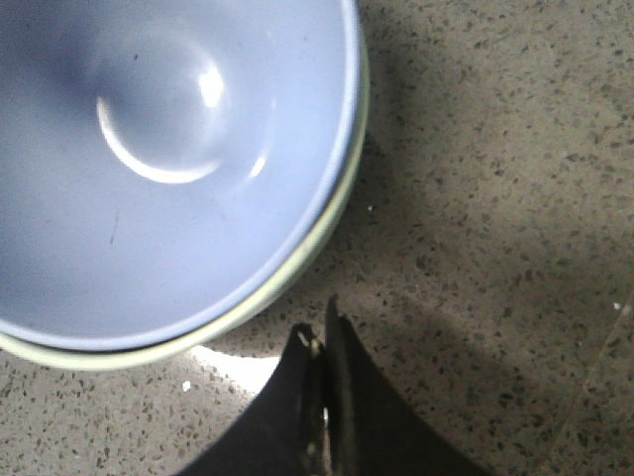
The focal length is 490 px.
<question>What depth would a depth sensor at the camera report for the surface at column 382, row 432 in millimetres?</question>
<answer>Approx. 70 millimetres</answer>
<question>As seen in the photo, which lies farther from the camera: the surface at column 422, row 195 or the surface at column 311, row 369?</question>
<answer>The surface at column 422, row 195</answer>
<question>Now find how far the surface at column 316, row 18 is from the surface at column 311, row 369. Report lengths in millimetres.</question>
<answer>Approx. 94 millimetres</answer>
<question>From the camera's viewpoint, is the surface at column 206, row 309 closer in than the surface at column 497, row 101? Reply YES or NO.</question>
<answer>YES</answer>
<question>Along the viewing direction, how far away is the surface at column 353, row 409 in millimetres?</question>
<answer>Approx. 77 millimetres</answer>
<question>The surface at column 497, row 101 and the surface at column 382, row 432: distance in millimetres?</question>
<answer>Approx. 132 millimetres</answer>
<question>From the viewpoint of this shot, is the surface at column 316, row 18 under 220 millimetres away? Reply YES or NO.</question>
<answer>YES</answer>
